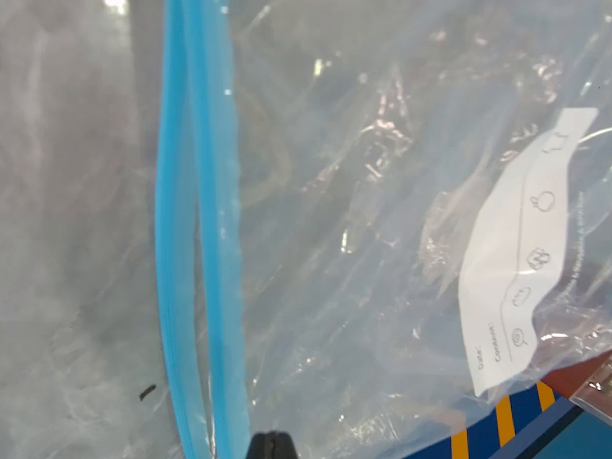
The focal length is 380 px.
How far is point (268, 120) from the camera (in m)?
0.103
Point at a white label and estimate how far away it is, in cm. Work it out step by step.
Location: (512, 266)
Endpoints: (482, 392), (544, 133)
Size in pixels = √((544 - 482)² + (392 - 133)²) = 266 px
Actual size ≈ 11.9 cm
Depth = focal length × actual size / size in pixels = 380 × 11.9 / 266 = 17.0 cm
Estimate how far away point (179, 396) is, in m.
0.148
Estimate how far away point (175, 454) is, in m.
0.176
